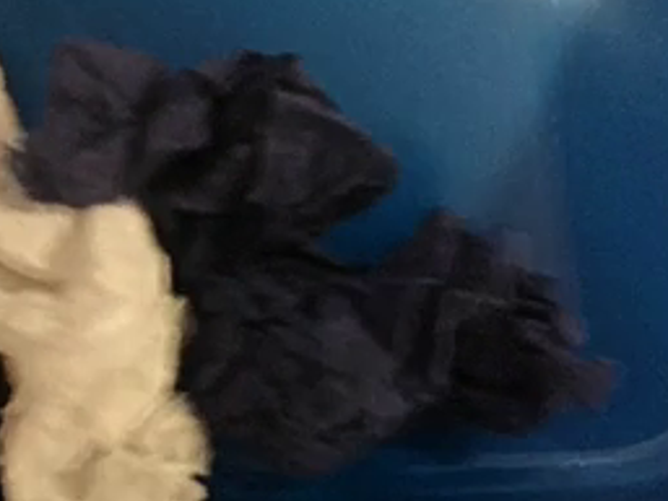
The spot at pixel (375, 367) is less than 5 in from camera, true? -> yes
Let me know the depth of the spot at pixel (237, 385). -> The depth is 3.5 in.
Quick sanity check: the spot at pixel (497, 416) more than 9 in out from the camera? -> no
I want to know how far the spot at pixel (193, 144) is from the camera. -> Roughly 3.4 in from the viewpoint.
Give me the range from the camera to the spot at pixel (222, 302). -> The depth is 3.4 in.
